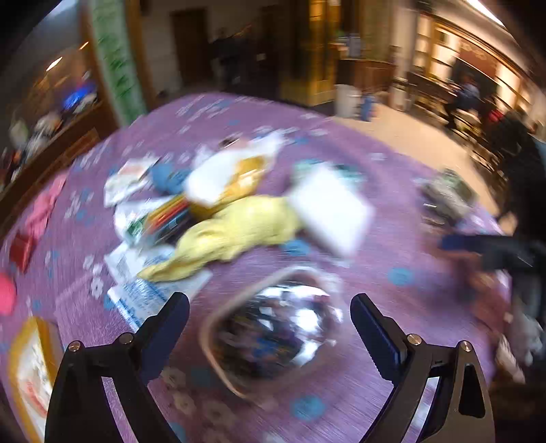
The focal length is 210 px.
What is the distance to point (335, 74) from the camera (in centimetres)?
172.0

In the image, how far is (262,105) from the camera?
427 mm

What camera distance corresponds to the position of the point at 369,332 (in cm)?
8.3

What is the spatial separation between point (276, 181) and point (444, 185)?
241 mm

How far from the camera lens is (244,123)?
37.7cm

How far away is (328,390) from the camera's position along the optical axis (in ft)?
0.406

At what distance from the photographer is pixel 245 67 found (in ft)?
7.640

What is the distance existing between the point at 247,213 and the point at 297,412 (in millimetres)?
169

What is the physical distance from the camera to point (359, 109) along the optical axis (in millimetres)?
1960

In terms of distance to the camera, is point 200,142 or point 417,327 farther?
point 200,142

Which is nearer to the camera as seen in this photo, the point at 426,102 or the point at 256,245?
the point at 256,245

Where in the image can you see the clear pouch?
(273,332)

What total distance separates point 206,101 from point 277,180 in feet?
1.431

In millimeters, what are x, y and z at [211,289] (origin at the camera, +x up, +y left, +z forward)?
(-49, 53, 181)

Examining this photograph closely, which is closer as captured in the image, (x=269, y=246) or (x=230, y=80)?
(x=269, y=246)

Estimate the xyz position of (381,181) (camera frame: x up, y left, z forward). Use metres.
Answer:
(0.076, -0.156, 0.256)

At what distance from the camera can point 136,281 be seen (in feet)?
0.516

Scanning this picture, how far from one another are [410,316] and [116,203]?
398 mm
